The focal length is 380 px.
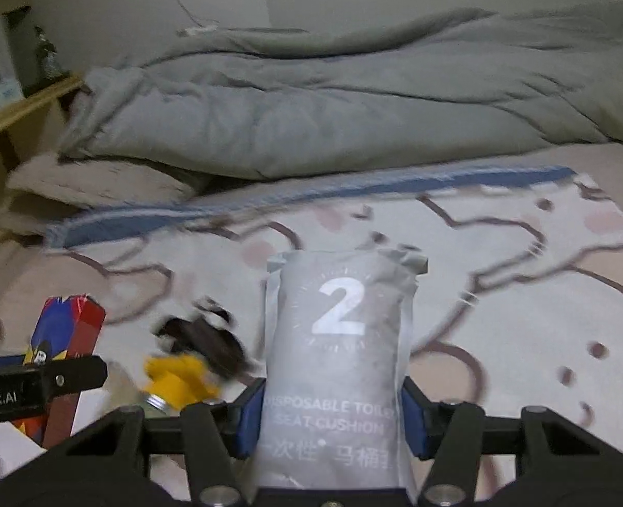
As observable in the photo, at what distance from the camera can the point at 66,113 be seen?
926mm

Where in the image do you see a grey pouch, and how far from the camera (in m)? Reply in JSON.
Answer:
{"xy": [340, 356], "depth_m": 0.122}

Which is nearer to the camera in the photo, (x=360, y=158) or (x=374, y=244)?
(x=374, y=244)

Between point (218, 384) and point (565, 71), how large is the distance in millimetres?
843

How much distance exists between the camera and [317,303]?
0.13m

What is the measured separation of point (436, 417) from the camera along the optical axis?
90 millimetres

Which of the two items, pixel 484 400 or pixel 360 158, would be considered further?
pixel 360 158

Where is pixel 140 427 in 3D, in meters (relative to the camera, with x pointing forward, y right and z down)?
(0.075, -0.040, 0.038)

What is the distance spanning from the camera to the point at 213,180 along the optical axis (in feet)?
2.53

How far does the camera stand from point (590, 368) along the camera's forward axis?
263mm

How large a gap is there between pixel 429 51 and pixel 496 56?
0.15 meters

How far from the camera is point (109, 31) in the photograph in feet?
3.25

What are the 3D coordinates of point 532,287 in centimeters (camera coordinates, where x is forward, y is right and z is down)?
(35.7, 23.2, 3.2)

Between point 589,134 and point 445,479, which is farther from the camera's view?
point 589,134

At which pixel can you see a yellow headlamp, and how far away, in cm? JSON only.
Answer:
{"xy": [183, 379], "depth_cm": 31.8}

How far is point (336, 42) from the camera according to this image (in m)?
0.84

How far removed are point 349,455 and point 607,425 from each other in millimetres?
260

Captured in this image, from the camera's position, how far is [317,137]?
66.6 centimetres

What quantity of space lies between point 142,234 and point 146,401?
37.7cm
